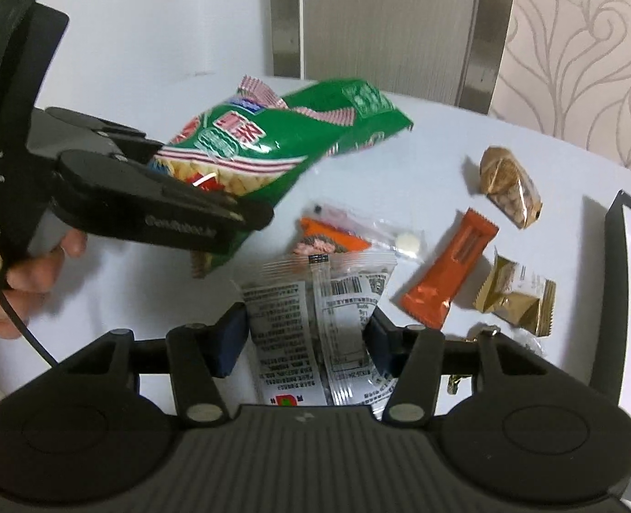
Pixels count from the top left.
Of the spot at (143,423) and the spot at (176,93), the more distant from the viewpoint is the spot at (176,93).
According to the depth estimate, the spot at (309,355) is 11.8 cm from the camera.
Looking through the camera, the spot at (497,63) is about 39.6 cm away.
